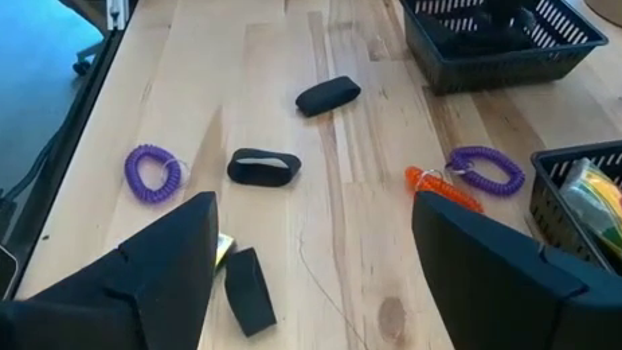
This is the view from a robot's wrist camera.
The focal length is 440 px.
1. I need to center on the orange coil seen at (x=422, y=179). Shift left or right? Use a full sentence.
To grasp the orange coil seen at (x=422, y=179), the jaws have to slide right.
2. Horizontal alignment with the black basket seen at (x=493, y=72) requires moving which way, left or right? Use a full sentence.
Horizontally, the black basket seen at (x=493, y=72) is offset from the gripper to the right.
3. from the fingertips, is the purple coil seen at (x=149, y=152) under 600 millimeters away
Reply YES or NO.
YES
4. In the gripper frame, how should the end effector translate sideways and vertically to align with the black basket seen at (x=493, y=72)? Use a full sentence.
In the tool frame, pointing the fingers straight at the black basket seen at (x=493, y=72) calls for a shift of 176 millimeters to the right and 31 millimeters down.
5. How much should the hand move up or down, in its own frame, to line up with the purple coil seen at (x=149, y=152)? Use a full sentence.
In the gripper frame, the vertical correction needed to align with the purple coil seen at (x=149, y=152) is 90 millimeters down.
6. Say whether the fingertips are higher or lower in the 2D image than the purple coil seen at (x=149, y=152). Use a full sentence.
In the 2D image, the fingertips appear lower than the purple coil seen at (x=149, y=152).
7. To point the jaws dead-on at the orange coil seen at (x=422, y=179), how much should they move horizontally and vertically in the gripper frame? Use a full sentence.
Aligning the claw with the orange coil seen at (x=422, y=179) in the gripper's own frame takes 95 millimeters to the right and 95 millimeters down.
